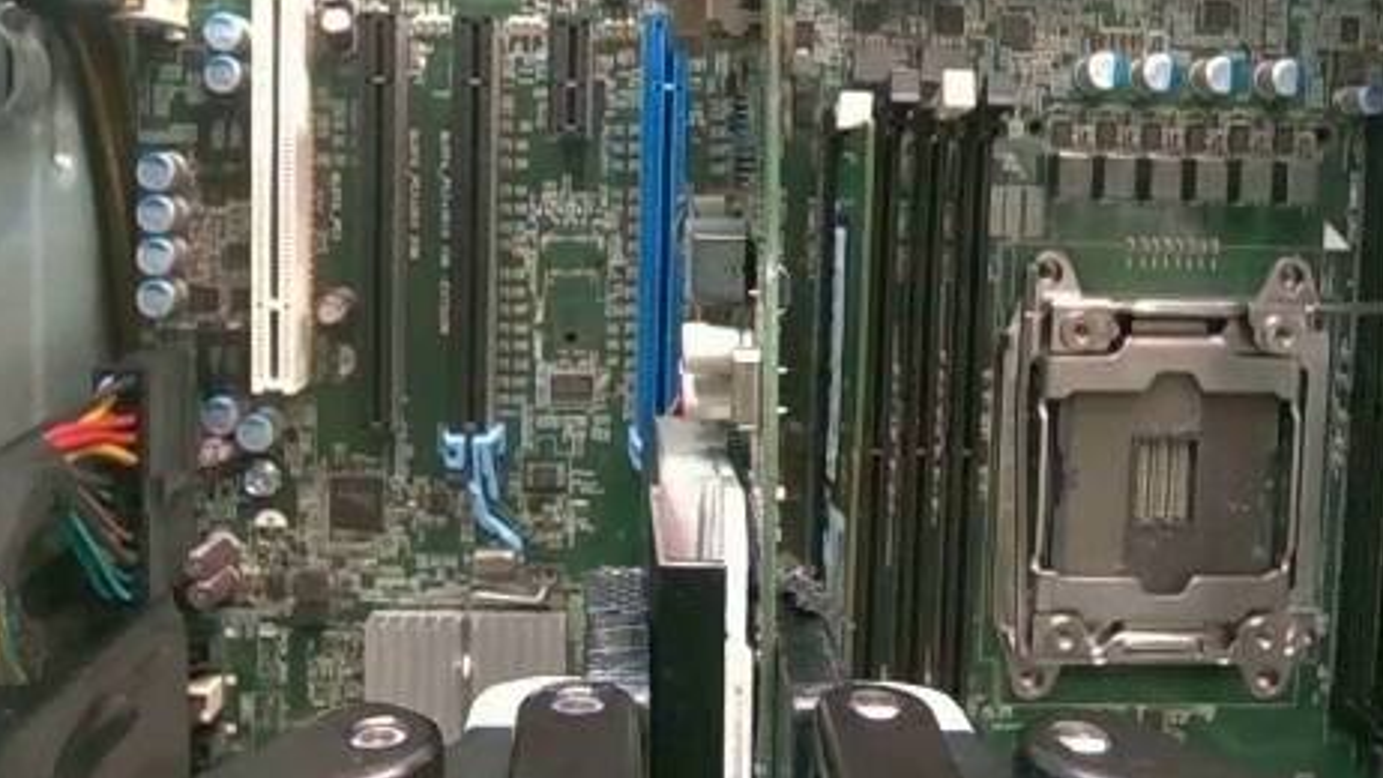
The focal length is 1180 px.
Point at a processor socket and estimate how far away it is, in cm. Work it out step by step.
Pixel: (1162, 423)
Opposite edges: (1155, 663), (1164, 301)
Apparent size = sqrt((1164 - 1155)^2 + (663 - 301)^2) = 362 px
Real size ≈ 8.3 cm
Distance from the camera = focal length * real size / apparent size = 1180 * 8.3 / 362 = 27.1 cm
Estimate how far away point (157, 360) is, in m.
0.245
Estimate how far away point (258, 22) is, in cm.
24.5
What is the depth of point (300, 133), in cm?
25.1
